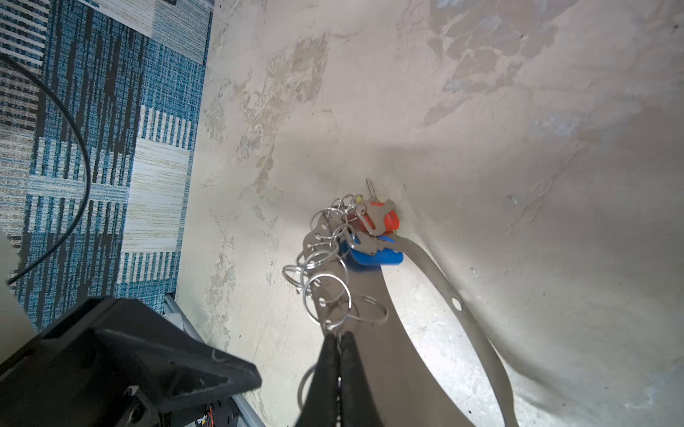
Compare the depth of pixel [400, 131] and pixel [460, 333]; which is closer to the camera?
Pixel [460, 333].

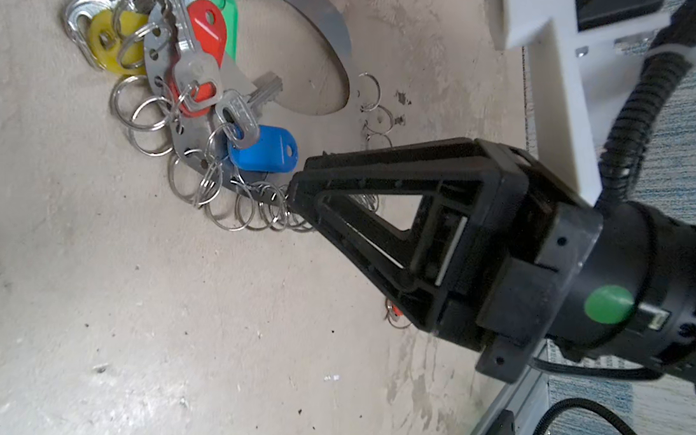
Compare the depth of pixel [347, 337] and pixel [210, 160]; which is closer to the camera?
Pixel [210, 160].

